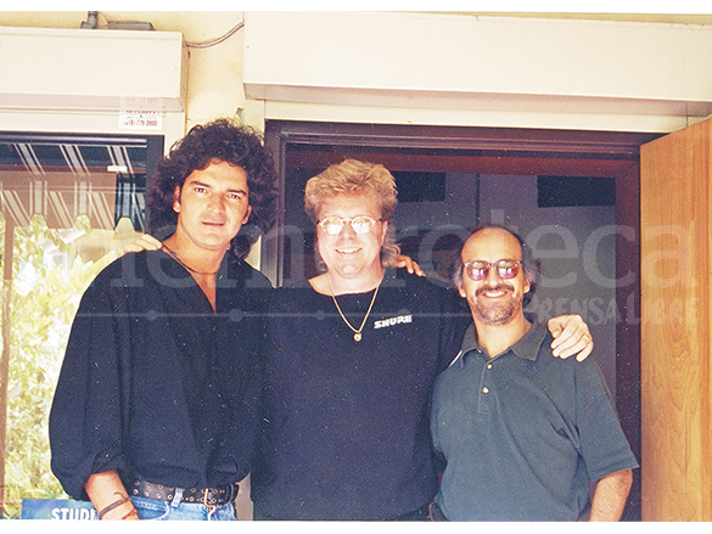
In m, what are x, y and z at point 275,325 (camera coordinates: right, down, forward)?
(-0.27, 0.20, 2.23)

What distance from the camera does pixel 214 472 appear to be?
208cm

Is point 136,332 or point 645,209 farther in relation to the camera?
point 645,209

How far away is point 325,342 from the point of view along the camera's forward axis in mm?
2172

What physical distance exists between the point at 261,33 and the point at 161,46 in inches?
13.6

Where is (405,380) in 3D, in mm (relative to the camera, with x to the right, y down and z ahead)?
(165, 374, 2169)

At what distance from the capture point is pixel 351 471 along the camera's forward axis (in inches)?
84.0

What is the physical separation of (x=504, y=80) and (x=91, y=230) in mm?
1560

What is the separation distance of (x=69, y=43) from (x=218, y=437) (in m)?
1.42

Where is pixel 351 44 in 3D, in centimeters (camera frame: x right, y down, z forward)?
(-2, -77, 226)

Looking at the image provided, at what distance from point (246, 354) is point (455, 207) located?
0.90 metres

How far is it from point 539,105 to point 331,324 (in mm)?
1103

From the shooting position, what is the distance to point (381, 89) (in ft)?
7.47

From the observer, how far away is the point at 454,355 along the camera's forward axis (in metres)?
2.22

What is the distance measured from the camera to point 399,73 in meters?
2.27

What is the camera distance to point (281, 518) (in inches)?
86.2

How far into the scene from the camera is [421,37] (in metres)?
2.28

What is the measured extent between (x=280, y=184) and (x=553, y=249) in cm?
102

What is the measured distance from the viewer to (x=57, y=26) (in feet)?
7.84
